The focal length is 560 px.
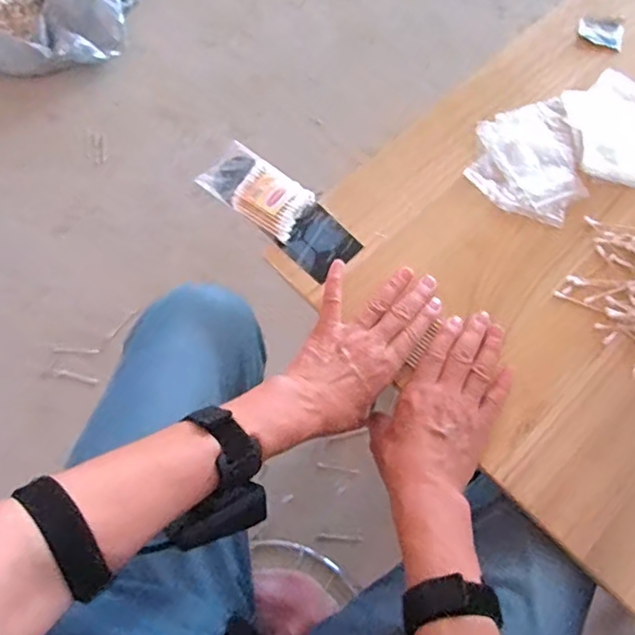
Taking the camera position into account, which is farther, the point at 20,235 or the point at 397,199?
the point at 20,235

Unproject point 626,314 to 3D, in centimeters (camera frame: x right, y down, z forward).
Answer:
(28.9, -0.3, 51.2)

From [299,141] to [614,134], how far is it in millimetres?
775

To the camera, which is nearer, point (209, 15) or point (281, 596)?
point (281, 596)

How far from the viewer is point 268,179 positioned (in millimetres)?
562

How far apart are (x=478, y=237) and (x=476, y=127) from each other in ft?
0.441

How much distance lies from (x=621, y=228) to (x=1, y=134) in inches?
48.38

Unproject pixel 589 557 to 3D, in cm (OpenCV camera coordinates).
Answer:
(22.1, 19.5, 44.8)

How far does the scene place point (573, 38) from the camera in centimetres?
64.4

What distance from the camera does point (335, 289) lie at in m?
0.496

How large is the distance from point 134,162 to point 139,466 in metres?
0.985

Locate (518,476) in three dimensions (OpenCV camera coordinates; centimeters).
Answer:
(17.0, 13.5, 46.8)

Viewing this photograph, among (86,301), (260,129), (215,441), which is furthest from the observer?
(260,129)

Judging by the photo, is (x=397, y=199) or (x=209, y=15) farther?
(x=209, y=15)

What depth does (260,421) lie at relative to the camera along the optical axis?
1.284 feet

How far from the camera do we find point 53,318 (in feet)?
3.341

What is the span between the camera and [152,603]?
41.1 cm

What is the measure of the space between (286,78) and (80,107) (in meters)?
0.464

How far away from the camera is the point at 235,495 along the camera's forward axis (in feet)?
1.320

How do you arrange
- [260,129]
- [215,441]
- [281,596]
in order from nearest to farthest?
1. [215,441]
2. [281,596]
3. [260,129]

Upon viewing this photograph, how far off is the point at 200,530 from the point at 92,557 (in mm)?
91

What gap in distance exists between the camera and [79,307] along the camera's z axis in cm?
102.4

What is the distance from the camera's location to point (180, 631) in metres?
0.408
